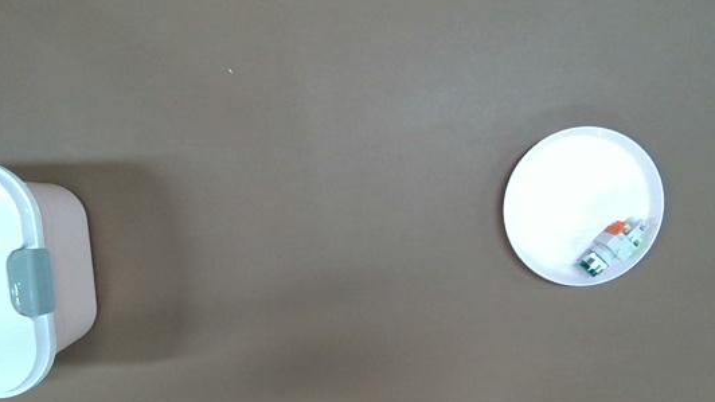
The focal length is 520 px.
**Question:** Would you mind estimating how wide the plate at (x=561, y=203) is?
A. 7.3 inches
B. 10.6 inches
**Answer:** A.

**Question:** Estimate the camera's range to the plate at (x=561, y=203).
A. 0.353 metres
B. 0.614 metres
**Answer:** B.

